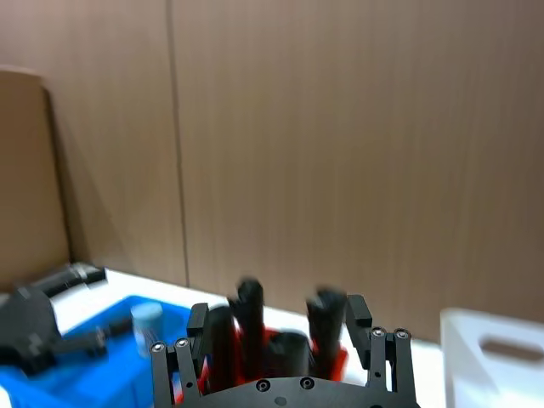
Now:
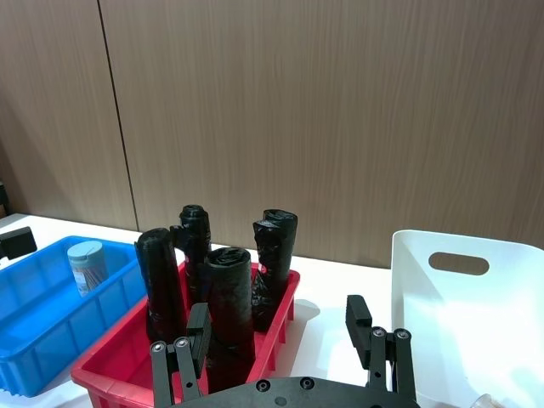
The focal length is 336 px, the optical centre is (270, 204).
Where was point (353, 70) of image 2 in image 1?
[399, 156]
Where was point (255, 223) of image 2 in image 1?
[309, 303]
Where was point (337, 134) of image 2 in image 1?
[384, 212]
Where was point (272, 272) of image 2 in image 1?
[322, 348]
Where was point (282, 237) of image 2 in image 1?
[333, 315]
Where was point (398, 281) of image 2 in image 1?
[448, 364]
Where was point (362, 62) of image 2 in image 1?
[408, 149]
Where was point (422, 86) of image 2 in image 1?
[468, 172]
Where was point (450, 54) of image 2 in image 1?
[495, 146]
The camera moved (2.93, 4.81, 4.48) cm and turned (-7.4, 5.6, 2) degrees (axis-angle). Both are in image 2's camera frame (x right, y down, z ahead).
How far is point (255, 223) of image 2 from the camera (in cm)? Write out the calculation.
Match in image 1: (309, 303)
Lens distortion: small
Corrected for the turn = (309, 303) rotated by (7.4, -5.6, -2) degrees = (278, 256)
Parallax in y = 256 - 223 = 33 px
Pixels from centre = 256 - 204 = 52 px
Depth = (focal length × move down - pixels from centre × move ahead) / parallax = (336 × 4.81 - 52 × 4.48) / 33 = (1616.16 - 232.96) / 33 = 1383.2 / 33 = 41.9 cm
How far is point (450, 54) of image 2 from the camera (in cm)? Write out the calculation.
Match in image 1: (495, 146)
Lens distortion: small
Corrected for the turn = (495, 146) rotated by (7.4, -5.6, -2) degrees = (454, 98)
Parallax in y = 98 - 54 = 44 px
Pixels from centre = 98 - 204 = -106 px
Depth = (focal length × move down - pixels from centre × move ahead) / parallax = (336 × 4.81 - (-106) × 4.48) / 44 = (1616.16 - (-474.88)) / 44 = 2091.04 / 44 = 47.5 cm
